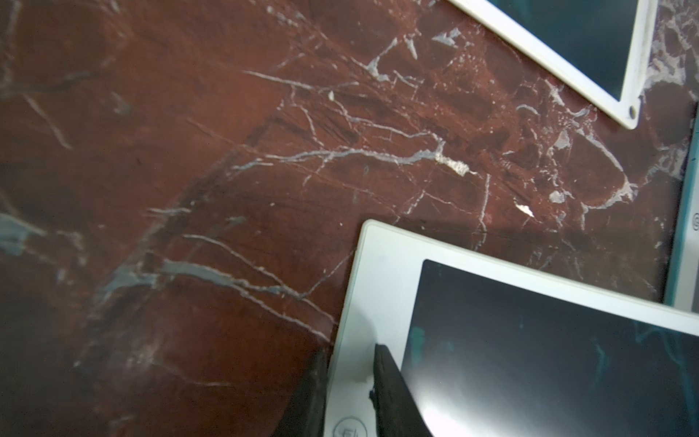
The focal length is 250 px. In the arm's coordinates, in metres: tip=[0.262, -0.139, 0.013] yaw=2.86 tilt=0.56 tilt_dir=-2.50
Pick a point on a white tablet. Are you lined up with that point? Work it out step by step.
White tablet: pixel (525, 352)
Spot straight below the gripper: (347, 354)
Offset right in the picture ≈ 0.084 m
Offset up in the picture ≈ -0.010 m
Picture right, in the arm's axes = (cos(yaw), sin(yaw)) = (cos(2.86), sin(2.86)) = (-0.961, 0.278)
Picture up, in the arm's axes = (-sin(yaw), cos(yaw)) = (-0.278, -0.961)
Move = offset right × picture right + offset up × picture up = 0.084 × (-0.961, 0.278) + (-0.010) × (-0.278, -0.961) = (-0.078, 0.033) m
Goal = tip + move = (0.262, -0.139) + (-0.078, 0.033) = (0.184, -0.106) m
Distance to move = √((-0.078)² + 0.033²) = 0.085 m
Lined up (within 0.02 m)? 0.085 ≥ 0.02, so no
